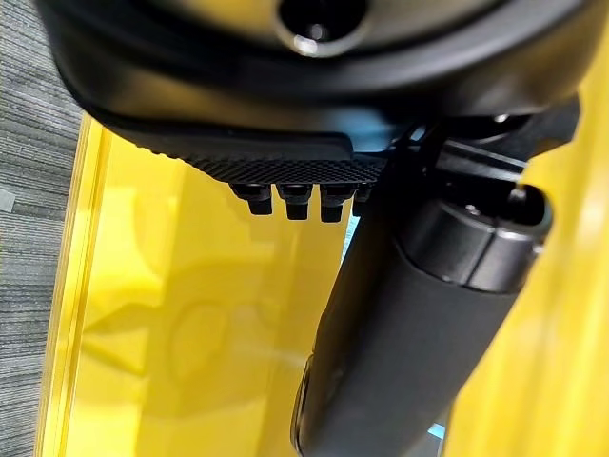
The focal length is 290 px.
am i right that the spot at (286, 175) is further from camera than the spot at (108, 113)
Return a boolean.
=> True
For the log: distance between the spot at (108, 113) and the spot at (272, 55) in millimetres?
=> 36 mm
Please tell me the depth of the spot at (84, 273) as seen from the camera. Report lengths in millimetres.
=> 294 mm
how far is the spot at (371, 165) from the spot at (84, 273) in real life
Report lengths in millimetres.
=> 340 mm
